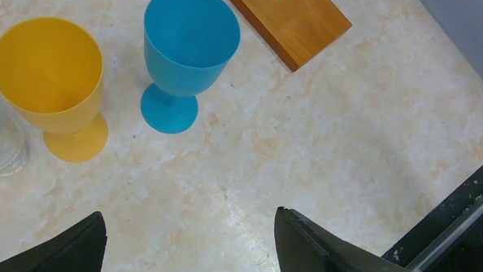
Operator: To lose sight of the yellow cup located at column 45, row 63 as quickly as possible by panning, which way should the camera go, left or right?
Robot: Right.
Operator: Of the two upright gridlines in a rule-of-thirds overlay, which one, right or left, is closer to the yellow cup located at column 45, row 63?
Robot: Left.
